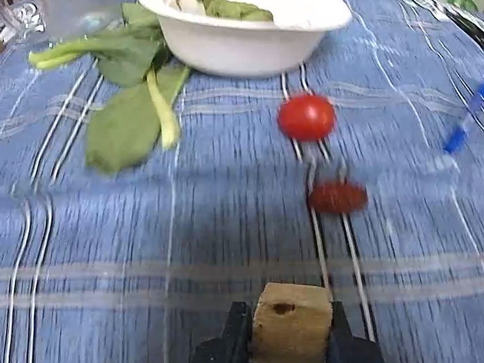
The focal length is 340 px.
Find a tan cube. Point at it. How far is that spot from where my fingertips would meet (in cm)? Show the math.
Where the fingertips would meet: pixel (286, 311), depth ≈ 13.1 cm
Tan cube: pixel (291, 325), depth ≈ 10.4 cm
Forward = object depth - fingertip depth = 10.4 - 13.1 = -2.7 cm
Right of the fingertips ≈ 0.2 cm
Down from the fingertips ≈ -0.2 cm
Straight-line distance = √(forward² + right² + down²) = √((-2.7)² + 0.2² + (-0.2)²) = 2.7 cm
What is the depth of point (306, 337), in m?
0.10
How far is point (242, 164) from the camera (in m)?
0.18
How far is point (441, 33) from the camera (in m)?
0.31
